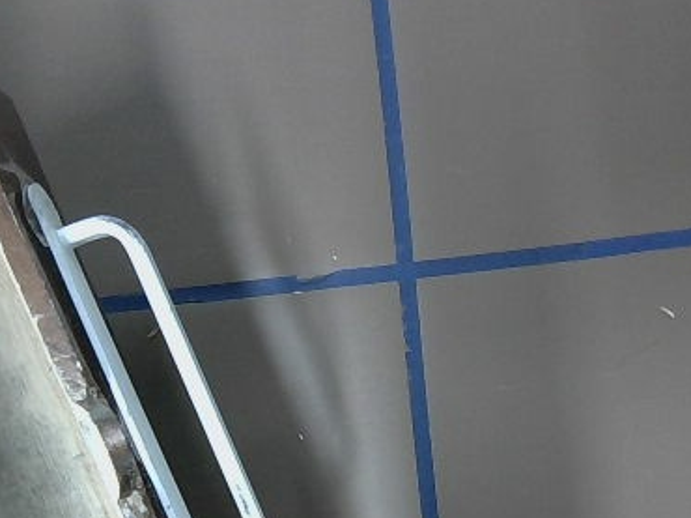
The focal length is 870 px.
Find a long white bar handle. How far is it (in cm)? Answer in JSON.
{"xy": [77, 234], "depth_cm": 34.7}
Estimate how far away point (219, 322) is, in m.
0.506
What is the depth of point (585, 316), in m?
0.500
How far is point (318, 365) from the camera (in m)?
0.507
